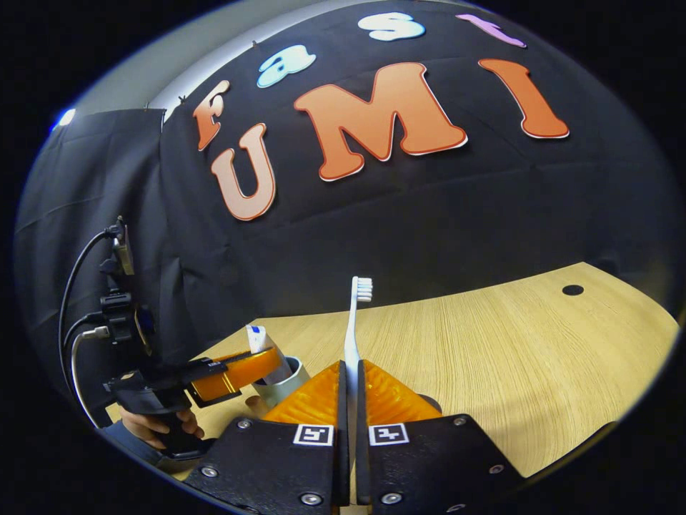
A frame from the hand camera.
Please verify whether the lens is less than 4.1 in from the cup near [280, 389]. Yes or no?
No
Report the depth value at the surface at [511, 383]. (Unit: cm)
Approximately 20.5 cm
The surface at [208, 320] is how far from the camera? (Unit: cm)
Approximately 86.0 cm
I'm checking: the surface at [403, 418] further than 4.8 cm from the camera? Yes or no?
Yes
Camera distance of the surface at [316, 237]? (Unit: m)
Approximately 0.638 m
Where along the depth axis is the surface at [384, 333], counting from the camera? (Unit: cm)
Approximately 49.5 cm
